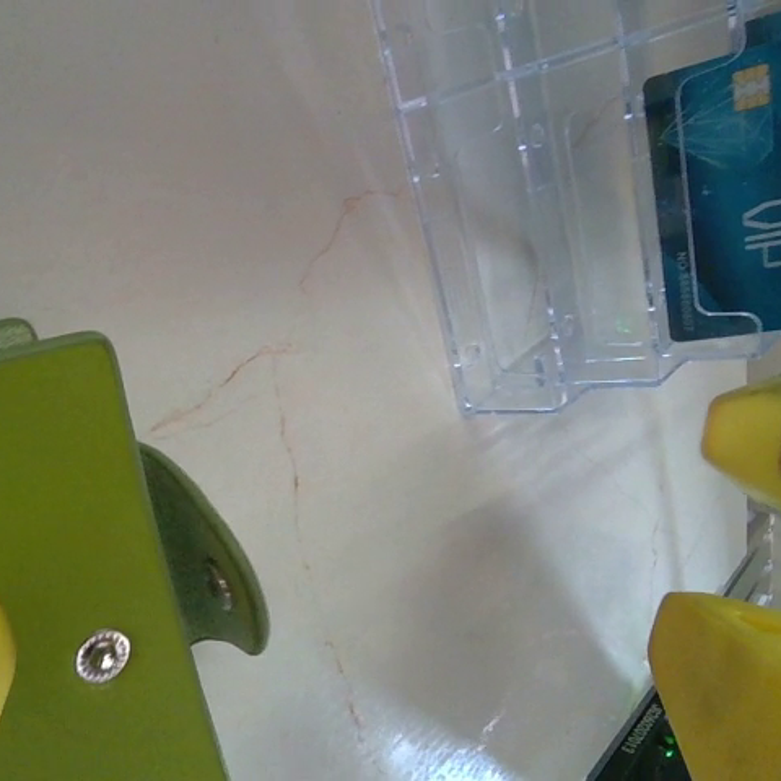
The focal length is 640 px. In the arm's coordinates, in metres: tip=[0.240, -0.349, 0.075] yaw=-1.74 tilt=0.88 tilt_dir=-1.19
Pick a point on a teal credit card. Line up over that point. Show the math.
Teal credit card: pixel (742, 126)
Spot straight below the gripper: (208, 582)
Error right in the image ~ 0.150 m
Error up in the image ~ 0.106 m
Image right, in the arm's axes = (cos(yaw), sin(yaw)) = (cos(-1.74), sin(-1.74)) = (-0.168, -0.986)
Image up, in the arm's axes = (-sin(yaw), cos(yaw)) = (0.986, -0.168)
Move = error right * image right + error up * image up = 0.150 * (-0.168, -0.986) + 0.106 * (0.986, -0.168) = (0.079, -0.166) m
Goal = tip + move = (0.240, -0.349) + (0.079, -0.166) = (0.319, -0.515) m
Length of the move = sqrt(0.079**2 + (-0.166)**2) = 0.184 m
Lined up before the move (within 0.02 m)? 0.184 >= 0.02, so no
